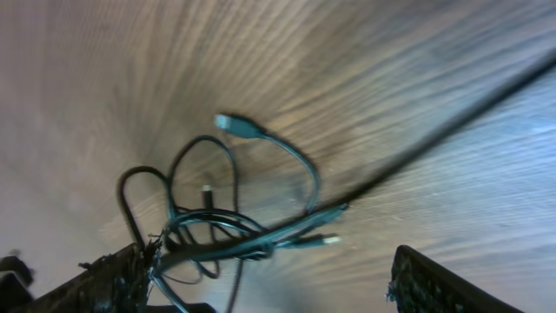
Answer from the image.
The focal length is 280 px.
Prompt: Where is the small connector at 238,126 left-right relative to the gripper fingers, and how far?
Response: 34 mm to the left

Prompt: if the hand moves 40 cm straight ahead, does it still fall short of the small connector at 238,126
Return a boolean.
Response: False

